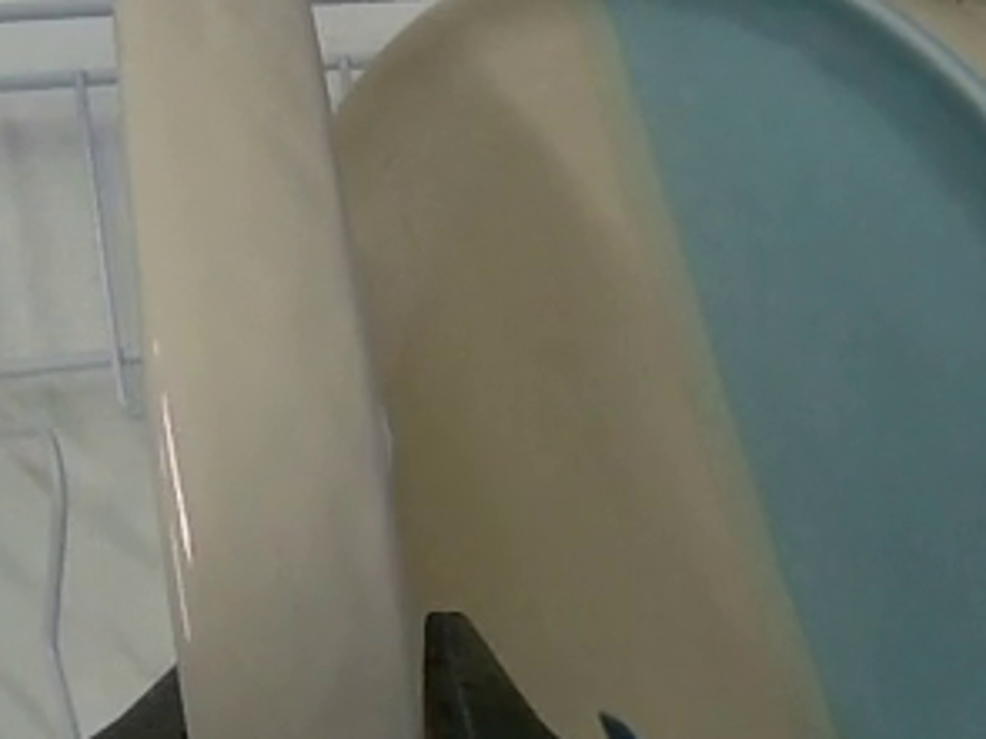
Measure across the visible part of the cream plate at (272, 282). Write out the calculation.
Real span ≈ 1.6 cm
Edge pixels: (167, 551), (393, 525)
Span in pixels = sqrt((393 - 167)^2 + (551 - 525)^2) = 227 px
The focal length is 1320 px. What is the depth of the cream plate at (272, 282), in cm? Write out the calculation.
Depth = focal length * real span / span in pixels = 1320 * 1.6 / 227 = 9.3 cm
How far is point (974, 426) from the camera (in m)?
0.16
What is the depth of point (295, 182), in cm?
10.0
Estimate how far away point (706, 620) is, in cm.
16.7
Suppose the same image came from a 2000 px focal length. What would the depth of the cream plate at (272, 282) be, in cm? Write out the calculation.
Depth = focal length * real span / span in pixels = 2000 * 1.6 / 227 = 14.1 cm
